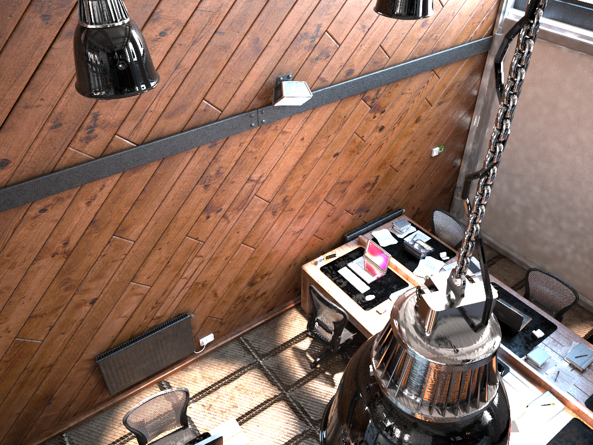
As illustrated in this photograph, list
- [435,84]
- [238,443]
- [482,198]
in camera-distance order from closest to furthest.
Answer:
[482,198]
[238,443]
[435,84]

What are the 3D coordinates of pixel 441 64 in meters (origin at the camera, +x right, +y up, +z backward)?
(1.66, 1.81, -5.88)

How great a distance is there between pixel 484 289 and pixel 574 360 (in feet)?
16.5

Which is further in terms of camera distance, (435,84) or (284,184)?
(435,84)

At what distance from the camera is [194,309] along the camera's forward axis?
5.59 m

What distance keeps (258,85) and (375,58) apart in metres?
1.42

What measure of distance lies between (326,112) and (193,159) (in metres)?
1.51

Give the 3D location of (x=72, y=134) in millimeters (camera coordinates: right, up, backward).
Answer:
(-1653, 648, -3793)

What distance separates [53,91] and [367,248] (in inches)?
152

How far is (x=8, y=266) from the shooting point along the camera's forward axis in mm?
4031

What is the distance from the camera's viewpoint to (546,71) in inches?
235

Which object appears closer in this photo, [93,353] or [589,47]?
[93,353]

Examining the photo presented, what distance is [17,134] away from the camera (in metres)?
3.56

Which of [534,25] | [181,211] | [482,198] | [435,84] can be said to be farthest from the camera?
[435,84]

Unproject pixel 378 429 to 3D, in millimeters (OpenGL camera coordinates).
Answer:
(162, -409, -1015)

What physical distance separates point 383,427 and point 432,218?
590 centimetres

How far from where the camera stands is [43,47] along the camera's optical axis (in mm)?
3376

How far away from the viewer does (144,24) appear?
3703mm

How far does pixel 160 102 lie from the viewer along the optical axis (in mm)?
4081

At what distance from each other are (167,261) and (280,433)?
2.12 metres

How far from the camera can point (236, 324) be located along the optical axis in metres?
6.19

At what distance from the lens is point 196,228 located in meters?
5.00

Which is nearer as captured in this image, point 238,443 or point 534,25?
point 534,25
